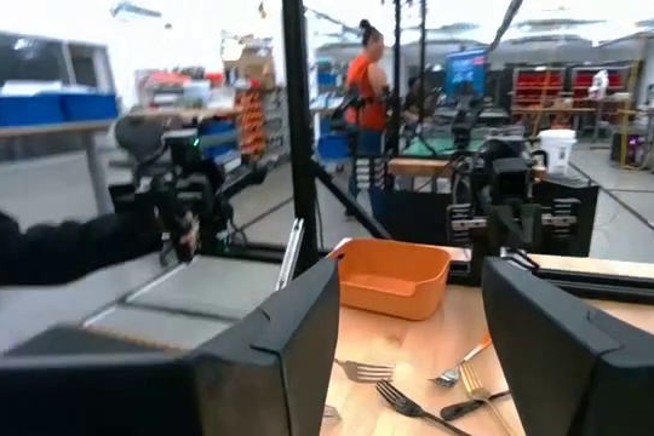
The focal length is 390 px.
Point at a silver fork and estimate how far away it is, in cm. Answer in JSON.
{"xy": [365, 373], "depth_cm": 51.8}
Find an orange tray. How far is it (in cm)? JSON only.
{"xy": [394, 271], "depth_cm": 76.8}
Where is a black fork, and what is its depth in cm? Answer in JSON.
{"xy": [405, 406], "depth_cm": 45.9}
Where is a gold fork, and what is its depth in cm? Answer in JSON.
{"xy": [477, 391], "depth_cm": 48.0}
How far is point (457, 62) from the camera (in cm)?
353.0
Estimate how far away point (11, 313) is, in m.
2.392
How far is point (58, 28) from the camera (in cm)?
310.8
